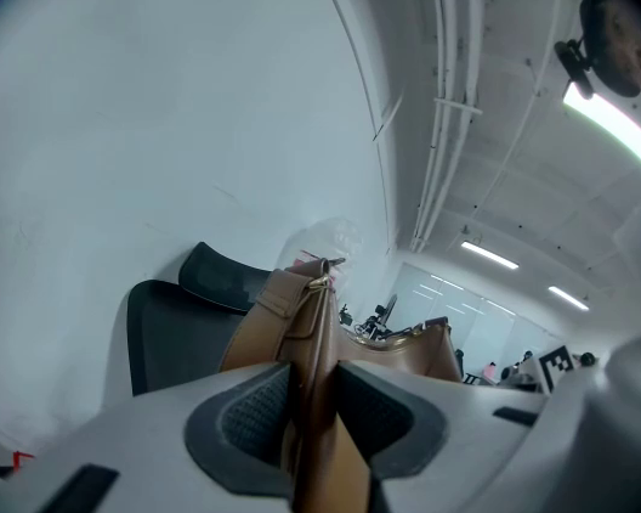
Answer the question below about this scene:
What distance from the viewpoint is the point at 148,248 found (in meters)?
0.344

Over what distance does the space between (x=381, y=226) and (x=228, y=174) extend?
207.8cm

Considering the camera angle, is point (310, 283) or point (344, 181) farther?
point (344, 181)

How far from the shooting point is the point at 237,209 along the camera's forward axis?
543 millimetres

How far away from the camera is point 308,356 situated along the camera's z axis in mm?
96

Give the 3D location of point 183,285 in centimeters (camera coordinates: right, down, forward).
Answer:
(-30.6, 6.1, 34.5)

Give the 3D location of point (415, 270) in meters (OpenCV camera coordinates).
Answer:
(2.436, 0.335, 4.390)

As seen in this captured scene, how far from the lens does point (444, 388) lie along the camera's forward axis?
0.061 m

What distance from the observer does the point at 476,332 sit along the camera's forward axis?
337.6 cm

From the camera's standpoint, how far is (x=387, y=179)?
5.787ft

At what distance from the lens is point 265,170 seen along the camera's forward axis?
1.891ft

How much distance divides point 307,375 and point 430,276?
4.980 meters

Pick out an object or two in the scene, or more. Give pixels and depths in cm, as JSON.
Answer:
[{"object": "brown leather", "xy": [285, 328], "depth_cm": 10.4}]

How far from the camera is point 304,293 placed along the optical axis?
0.366 ft

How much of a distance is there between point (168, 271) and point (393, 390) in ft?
1.832

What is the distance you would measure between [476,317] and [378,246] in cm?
345.9

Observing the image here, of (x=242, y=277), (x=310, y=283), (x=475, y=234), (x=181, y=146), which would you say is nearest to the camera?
(x=310, y=283)

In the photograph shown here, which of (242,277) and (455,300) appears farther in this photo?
(455,300)
